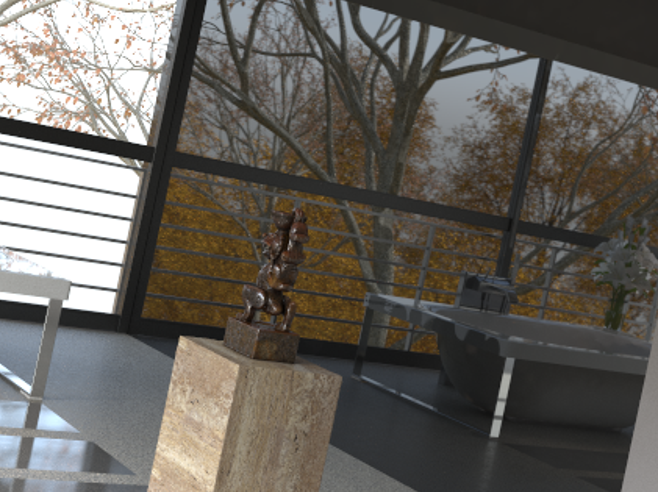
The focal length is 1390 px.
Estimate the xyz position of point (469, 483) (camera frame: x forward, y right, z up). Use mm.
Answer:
(5247, 528, -889)

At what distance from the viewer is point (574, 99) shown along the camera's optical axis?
5048 millimetres

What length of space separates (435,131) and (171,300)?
238 cm

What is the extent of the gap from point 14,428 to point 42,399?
0.62 meters

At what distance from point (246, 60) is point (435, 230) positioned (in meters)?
2.04

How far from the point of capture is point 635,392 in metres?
4.60

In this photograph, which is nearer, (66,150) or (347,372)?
(347,372)

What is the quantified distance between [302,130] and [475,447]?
6.72 ft

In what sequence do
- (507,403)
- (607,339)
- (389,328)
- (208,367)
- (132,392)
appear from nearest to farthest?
(208,367), (607,339), (507,403), (389,328), (132,392)

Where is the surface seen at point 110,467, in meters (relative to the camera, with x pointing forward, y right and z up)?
(4.89, -0.76, -0.77)

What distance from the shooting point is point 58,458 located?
4872mm

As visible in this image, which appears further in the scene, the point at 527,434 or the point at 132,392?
the point at 132,392

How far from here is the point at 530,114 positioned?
524 centimetres

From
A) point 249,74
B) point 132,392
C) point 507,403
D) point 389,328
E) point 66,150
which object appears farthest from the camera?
point 66,150

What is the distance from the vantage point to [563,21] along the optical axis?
5.16 m

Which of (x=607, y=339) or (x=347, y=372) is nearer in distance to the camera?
(x=607, y=339)

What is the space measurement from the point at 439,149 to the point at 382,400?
1.07 m

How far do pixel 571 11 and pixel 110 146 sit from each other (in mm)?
3409

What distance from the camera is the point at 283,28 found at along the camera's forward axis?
6.97 m

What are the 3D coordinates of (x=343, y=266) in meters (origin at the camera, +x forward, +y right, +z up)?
(6.19, 0.06, -0.09)

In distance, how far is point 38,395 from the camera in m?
5.74

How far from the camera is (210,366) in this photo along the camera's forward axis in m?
3.34

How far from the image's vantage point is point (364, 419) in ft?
19.3
